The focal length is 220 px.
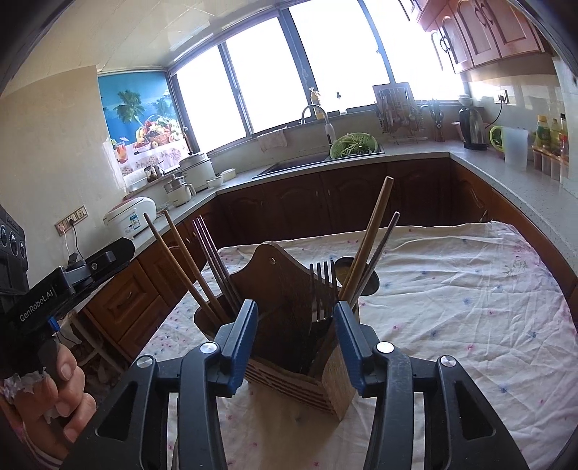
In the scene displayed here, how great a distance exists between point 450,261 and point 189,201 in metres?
1.502

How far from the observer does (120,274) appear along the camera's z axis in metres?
0.779

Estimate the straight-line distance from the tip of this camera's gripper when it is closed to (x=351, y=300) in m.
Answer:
0.036

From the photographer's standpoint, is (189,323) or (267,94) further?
(267,94)

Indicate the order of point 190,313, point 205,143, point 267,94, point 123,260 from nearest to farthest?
point 123,260 < point 190,313 < point 267,94 < point 205,143

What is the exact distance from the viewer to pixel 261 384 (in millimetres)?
228

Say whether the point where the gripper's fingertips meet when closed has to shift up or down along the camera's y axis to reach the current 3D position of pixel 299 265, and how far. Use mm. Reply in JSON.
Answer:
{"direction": "up", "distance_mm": 22}

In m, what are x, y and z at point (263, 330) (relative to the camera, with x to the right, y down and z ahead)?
(-0.027, 0.073, 0.186)

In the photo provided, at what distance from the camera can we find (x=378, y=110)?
116.1 cm

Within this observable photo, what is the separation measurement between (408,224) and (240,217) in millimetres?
1056

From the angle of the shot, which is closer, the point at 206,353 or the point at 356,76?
the point at 206,353

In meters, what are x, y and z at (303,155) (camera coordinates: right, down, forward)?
(0.074, -0.719, 1.632)

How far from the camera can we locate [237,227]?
4.984 ft

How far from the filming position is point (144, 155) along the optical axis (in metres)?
1.481

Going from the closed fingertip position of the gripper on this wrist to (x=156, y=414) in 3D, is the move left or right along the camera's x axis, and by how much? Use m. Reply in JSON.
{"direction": "left", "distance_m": 0.048}

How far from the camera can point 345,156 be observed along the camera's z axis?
1.244 meters

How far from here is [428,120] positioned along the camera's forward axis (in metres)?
1.065

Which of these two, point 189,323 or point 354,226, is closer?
point 189,323

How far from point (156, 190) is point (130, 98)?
3.225 feet

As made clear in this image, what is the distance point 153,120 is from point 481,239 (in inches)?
93.74

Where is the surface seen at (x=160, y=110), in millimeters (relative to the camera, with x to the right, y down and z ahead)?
(-1305, -1348, 1572)

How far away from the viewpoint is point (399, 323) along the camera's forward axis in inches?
10.93

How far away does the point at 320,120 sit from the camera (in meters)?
1.433

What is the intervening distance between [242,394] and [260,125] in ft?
6.730

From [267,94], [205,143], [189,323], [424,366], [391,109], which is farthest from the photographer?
[205,143]

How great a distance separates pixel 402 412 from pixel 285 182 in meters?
1.255

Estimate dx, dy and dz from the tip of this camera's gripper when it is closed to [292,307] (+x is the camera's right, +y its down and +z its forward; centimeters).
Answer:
(-0.3, 1.8, 7.0)
